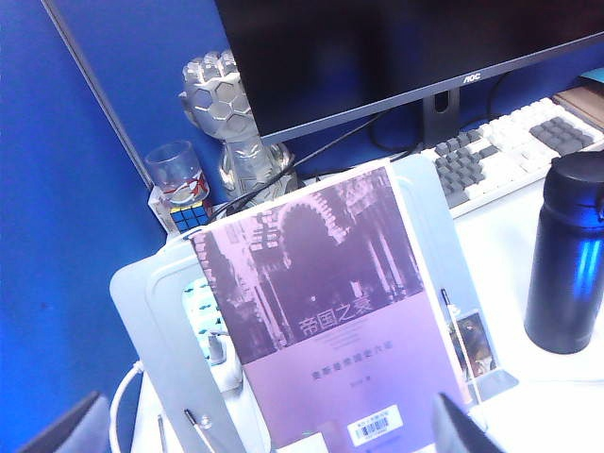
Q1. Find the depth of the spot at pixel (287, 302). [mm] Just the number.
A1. 306

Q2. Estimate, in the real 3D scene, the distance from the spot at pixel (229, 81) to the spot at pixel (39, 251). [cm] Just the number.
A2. 31.8

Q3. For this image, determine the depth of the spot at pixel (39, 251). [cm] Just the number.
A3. 43.4

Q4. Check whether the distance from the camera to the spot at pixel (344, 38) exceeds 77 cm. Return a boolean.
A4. false

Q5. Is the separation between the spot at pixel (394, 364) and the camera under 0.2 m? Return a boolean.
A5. false

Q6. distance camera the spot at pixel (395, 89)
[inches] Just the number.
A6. 23.8

